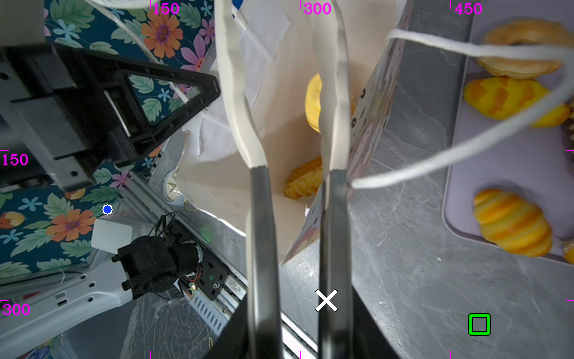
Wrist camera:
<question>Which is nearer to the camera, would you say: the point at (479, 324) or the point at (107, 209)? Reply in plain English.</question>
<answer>Of the point at (479, 324) and the point at (107, 209), the lower depth value goes to the point at (479, 324).</answer>
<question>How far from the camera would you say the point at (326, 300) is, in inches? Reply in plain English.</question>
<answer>The distance between the lens and the point at (326, 300) is 2.4 in.</answer>
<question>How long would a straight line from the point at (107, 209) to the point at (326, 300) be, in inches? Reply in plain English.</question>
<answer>Going straight from the point at (107, 209) to the point at (326, 300) covers 29.8 in.</answer>
